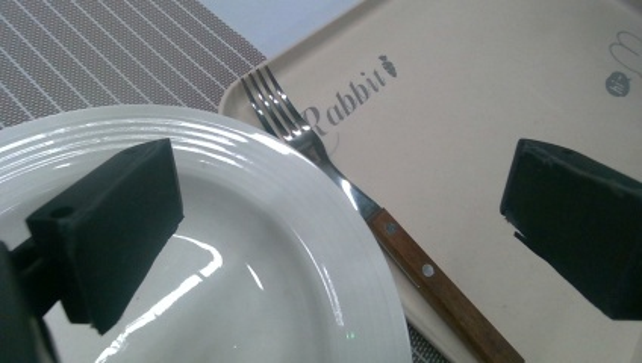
the plate near (227, 265) depth (mm): 153
the tray near (468, 97) to the fork near (303, 136) dist (mm): 123
depth of the fork near (303, 136) (mm): 193
depth of the tray near (468, 97) (mm): 228
distance the surface at (473, 347) to the plate near (227, 265) (mm): 122
